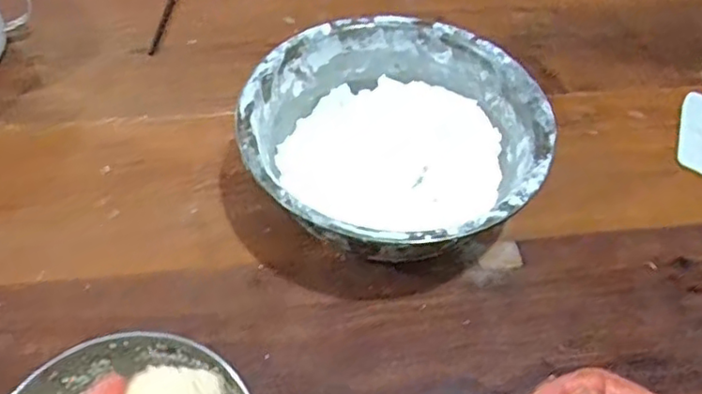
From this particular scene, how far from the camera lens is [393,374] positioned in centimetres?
43.0

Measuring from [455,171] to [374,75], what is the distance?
112mm

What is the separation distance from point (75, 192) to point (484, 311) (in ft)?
1.085

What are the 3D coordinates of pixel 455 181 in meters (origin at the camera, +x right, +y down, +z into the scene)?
(0.085, -0.013, 0.529)

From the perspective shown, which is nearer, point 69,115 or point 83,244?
point 83,244

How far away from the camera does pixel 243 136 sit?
0.458 m

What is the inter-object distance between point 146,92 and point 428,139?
25.6 centimetres

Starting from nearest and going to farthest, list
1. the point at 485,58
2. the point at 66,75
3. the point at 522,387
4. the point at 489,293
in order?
1. the point at 522,387
2. the point at 489,293
3. the point at 485,58
4. the point at 66,75

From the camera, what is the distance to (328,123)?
563 millimetres

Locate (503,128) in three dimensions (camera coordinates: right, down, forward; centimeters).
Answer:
(12.3, -5.5, 52.7)

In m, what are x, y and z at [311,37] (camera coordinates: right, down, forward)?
(-0.032, -0.128, 0.525)

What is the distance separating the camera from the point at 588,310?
1.504 ft

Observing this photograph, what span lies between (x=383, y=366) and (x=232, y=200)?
0.182m

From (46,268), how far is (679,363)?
45.1 centimetres

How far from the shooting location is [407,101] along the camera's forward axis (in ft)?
1.877

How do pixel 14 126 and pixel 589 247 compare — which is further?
pixel 14 126

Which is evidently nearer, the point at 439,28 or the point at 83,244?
the point at 83,244

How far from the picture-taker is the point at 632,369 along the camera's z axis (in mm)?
437

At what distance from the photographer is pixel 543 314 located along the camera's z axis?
459 mm

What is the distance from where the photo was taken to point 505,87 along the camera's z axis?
51.6 centimetres

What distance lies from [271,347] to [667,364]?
26.9 cm

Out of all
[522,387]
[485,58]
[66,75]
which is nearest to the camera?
[522,387]

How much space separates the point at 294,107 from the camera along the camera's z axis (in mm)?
541
